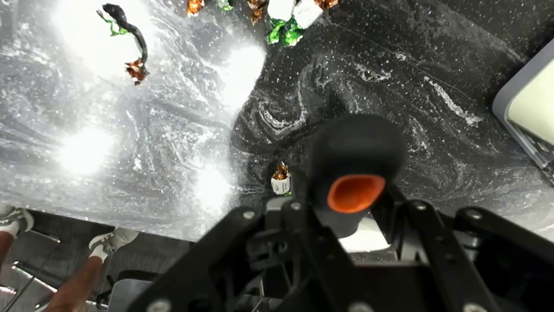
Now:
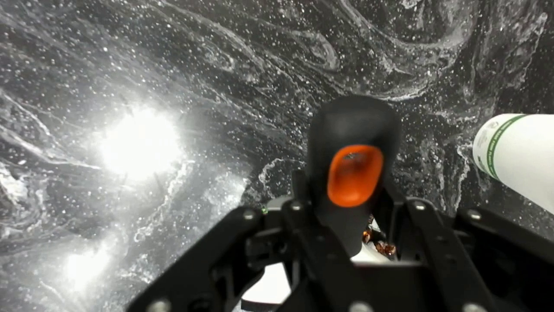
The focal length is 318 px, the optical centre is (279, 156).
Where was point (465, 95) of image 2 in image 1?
out of view
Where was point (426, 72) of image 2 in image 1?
out of view
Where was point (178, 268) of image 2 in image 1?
on the gripper
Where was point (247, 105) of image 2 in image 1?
out of view
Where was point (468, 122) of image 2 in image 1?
out of view
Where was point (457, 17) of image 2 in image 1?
out of view
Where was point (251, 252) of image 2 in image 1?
on the gripper
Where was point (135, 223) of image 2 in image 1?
out of view
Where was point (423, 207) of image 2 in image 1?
on the gripper
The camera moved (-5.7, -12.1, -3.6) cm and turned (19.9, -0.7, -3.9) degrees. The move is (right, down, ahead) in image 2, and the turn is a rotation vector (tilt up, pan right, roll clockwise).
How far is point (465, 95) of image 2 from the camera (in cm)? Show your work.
Same point in image 1: out of view, so can't triangulate
Depth by eye ≈ 29.9 cm
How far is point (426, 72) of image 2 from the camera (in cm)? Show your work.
Same point in image 1: out of view, so can't triangulate
Depth by eye ≈ 29.0 cm
